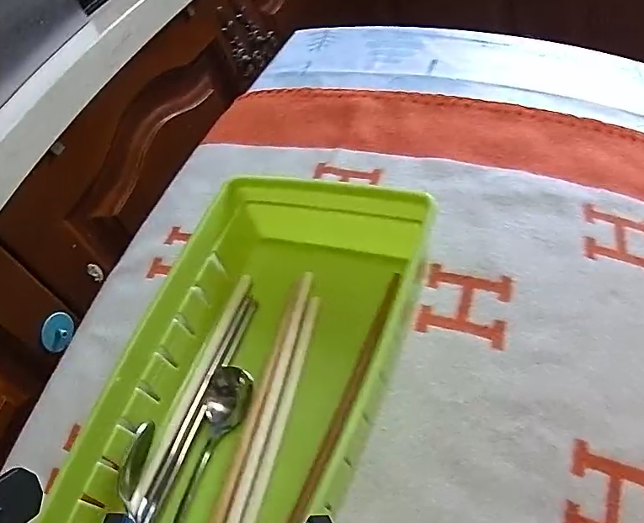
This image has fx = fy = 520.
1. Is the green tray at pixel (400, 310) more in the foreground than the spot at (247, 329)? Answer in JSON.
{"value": true}
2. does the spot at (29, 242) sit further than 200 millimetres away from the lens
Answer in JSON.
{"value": true}
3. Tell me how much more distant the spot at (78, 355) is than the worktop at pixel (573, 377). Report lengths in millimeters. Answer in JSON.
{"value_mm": 74}
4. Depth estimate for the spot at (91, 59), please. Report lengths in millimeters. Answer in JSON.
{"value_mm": 395}
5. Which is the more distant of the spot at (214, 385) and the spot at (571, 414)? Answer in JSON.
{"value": "spot at (214, 385)"}
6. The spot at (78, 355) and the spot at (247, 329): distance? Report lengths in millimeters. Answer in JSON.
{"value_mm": 117}
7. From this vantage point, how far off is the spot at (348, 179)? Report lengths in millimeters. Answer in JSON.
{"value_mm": 341}
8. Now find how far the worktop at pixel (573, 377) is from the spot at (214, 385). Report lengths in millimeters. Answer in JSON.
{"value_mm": 178}
